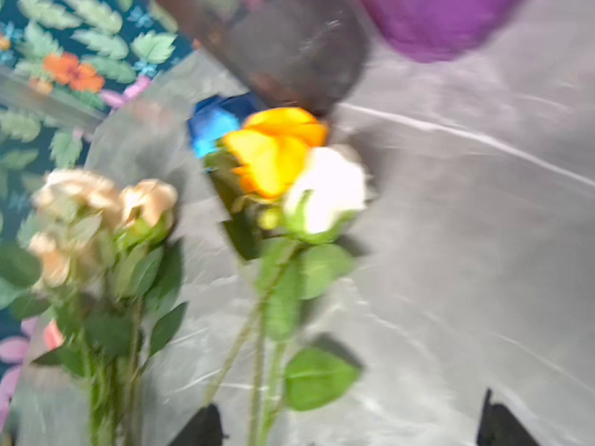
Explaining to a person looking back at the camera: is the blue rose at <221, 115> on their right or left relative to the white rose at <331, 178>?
right
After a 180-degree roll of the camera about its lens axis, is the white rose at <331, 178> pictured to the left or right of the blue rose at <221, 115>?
left
